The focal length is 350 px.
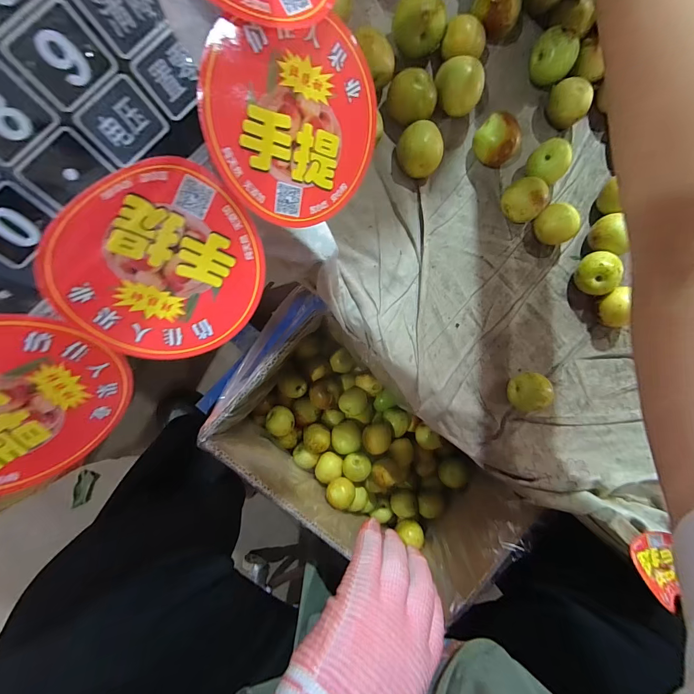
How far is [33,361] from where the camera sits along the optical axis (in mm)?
127

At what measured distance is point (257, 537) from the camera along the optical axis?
71.0 cm

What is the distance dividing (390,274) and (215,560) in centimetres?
30.2

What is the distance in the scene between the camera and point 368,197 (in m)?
0.327

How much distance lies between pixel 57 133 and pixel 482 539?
0.498 metres

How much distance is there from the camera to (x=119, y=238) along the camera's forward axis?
0.408 feet

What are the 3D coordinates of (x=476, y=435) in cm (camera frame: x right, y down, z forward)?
(13.0, 8.9, 34.8)

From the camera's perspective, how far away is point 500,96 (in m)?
0.351

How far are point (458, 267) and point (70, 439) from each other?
321 millimetres

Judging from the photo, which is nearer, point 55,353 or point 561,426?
point 55,353

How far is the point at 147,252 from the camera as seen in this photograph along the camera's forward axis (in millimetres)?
133

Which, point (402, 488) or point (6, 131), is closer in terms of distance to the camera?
point (6, 131)

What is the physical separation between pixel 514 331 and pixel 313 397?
10.48 inches

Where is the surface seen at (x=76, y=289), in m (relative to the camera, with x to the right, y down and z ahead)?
(-0.094, -0.020, 0.124)

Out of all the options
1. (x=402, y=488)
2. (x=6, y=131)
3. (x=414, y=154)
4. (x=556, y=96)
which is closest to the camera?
(x=6, y=131)

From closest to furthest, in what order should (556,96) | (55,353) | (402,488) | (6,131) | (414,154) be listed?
(6,131)
(55,353)
(414,154)
(556,96)
(402,488)

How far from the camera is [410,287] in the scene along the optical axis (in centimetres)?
33.3

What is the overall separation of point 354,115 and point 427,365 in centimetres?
22.9

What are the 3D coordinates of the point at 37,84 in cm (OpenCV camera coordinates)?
(-8.5, -7.2, 9.9)

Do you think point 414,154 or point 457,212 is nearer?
point 414,154

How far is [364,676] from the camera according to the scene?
0.181m

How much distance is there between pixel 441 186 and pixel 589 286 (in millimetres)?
172

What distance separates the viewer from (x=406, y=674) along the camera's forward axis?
0.195m
